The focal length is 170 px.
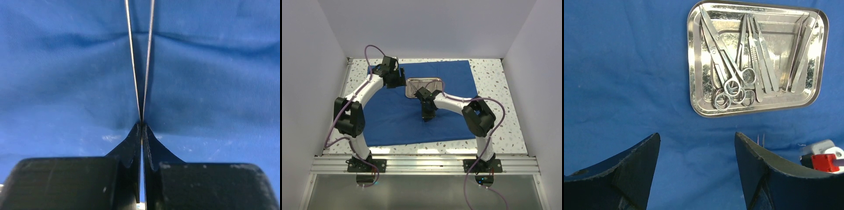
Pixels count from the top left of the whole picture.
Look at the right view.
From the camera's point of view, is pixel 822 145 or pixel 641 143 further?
pixel 822 145

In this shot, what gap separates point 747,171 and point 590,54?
8.80 inches

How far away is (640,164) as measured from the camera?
103 millimetres

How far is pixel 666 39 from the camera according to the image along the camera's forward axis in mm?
229

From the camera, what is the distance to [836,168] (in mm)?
194

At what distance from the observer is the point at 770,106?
11.78 inches

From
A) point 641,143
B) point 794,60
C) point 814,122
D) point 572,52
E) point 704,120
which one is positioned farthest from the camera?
point 814,122

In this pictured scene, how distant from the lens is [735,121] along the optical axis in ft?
0.940

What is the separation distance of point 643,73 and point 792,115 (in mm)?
272

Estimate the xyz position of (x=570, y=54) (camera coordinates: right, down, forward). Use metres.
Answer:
(-0.164, -0.062, 0.203)

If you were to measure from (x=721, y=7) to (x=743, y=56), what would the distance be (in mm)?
77

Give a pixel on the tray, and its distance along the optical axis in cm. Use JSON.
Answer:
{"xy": [690, 65], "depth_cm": 24.5}

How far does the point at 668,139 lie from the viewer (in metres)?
0.259

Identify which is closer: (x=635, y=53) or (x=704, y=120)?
(x=635, y=53)

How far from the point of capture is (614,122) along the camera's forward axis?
232mm

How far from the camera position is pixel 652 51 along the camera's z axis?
22.7cm

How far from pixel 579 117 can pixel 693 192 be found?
0.206m

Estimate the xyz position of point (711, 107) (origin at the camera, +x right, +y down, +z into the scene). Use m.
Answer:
(0.007, 0.002, 0.268)
